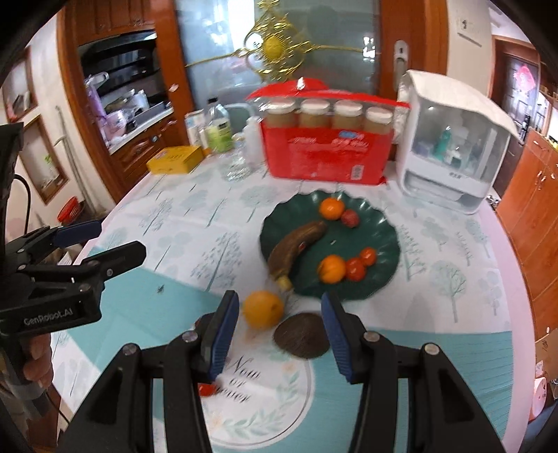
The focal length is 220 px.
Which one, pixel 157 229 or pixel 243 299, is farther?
pixel 157 229

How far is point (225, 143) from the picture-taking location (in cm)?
57.7

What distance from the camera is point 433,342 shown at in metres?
0.23

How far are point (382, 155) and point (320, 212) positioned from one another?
19.7 centimetres

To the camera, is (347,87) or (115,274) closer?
(115,274)

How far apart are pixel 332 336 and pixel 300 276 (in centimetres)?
22.7

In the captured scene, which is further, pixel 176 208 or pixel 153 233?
pixel 176 208

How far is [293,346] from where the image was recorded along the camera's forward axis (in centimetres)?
22.2

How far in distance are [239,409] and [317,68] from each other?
752 millimetres

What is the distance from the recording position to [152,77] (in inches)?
57.33

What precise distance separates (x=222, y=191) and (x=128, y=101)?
5.068 feet

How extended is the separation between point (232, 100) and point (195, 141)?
189mm

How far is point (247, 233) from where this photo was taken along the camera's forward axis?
400 millimetres

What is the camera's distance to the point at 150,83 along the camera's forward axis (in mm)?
1456

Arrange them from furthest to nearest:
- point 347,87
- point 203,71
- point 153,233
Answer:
point 203,71, point 347,87, point 153,233

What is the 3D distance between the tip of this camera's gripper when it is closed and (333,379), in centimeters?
18.6

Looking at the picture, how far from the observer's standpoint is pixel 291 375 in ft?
0.77

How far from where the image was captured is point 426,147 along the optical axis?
13.70 inches

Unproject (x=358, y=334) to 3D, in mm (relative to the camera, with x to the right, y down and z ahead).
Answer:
(34, 41, 81)

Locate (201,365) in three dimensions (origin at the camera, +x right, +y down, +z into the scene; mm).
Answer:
(-30, 47, 67)

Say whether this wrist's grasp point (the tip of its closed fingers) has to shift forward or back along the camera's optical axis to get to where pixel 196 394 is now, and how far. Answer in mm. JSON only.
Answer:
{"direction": "back", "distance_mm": 77}

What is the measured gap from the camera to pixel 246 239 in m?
0.39

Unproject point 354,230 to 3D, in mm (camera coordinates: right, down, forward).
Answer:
(137, -18, 376)

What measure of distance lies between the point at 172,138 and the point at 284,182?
156.1 cm

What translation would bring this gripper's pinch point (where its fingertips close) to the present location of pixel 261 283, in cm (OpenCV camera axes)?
(-3.1, 3.2, 20.0)

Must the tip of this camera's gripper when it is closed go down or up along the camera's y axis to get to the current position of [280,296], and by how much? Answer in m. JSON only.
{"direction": "down", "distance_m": 0.049}

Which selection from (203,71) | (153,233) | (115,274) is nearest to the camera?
(115,274)
